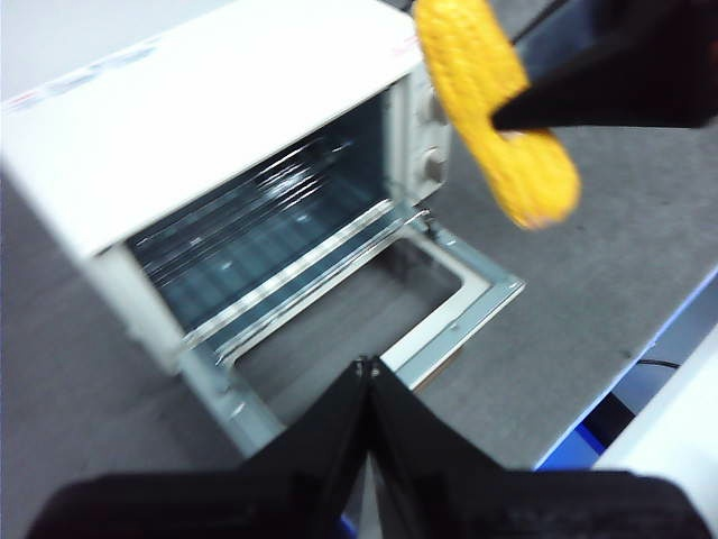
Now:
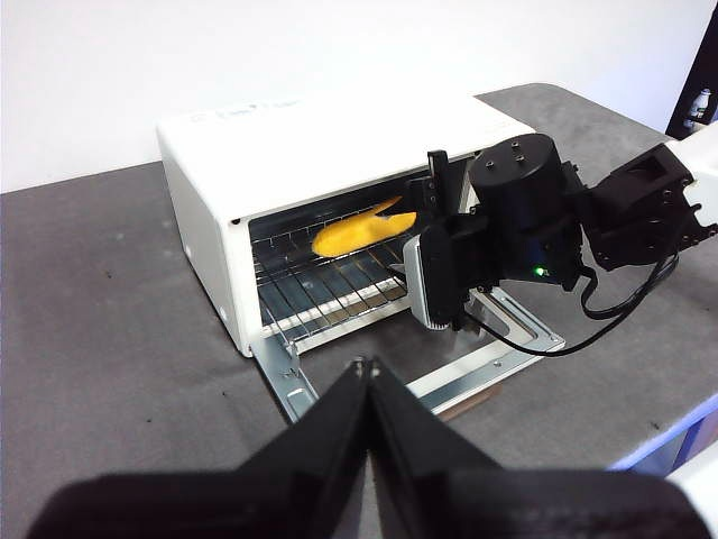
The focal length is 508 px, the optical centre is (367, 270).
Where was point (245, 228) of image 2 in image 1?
[119, 252]
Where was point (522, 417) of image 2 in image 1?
[489, 373]
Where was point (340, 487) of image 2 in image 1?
on the gripper
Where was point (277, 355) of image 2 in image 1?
[211, 367]
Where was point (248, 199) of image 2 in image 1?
[116, 216]
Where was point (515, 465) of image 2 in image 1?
[490, 434]
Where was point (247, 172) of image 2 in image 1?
[109, 173]
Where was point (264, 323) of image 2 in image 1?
[186, 331]
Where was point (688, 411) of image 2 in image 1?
[657, 329]
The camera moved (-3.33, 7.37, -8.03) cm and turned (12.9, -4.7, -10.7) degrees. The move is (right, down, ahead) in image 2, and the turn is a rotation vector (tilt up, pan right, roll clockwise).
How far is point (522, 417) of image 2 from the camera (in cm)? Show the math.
Same point in image 1: (489, 373)
Lens distortion: small
Without the rotation = (489, 373) rotated by (-12.9, 4.7, 10.7) degrees = (511, 532)
Parallax in y = 532 - 417 = 115 px
Pixels from centre = 532 - 270 = 262 px
Depth = (focal length * move down - pixels from centre * move ahead) / parallax = (508 * 7.37 - 262 * (-8.03)) / 115 = (3743.96 - (-2103.86)) / 115 = 5847.82 / 115 = 50.9 cm
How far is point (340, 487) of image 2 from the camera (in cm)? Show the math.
Same point in image 1: it moves with the camera, so can't triangulate
Depth: about 8.5 cm
